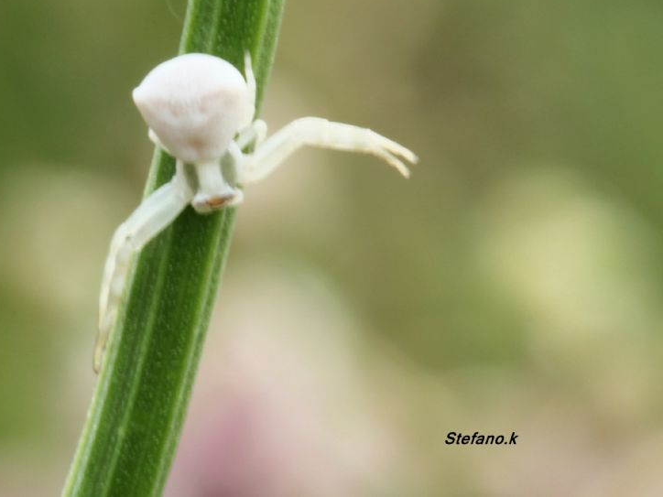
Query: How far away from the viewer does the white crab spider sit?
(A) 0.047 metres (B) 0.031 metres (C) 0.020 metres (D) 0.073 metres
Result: D
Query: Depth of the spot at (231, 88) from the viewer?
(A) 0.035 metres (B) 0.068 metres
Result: B
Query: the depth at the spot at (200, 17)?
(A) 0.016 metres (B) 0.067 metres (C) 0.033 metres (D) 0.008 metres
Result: B
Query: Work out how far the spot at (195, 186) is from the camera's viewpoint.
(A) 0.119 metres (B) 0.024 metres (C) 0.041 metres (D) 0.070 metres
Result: D
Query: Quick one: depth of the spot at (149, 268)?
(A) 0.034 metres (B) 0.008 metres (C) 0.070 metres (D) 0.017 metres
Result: C
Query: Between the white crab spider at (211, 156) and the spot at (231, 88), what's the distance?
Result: 0.006 metres
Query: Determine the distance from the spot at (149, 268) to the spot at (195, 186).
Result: 0.004 metres
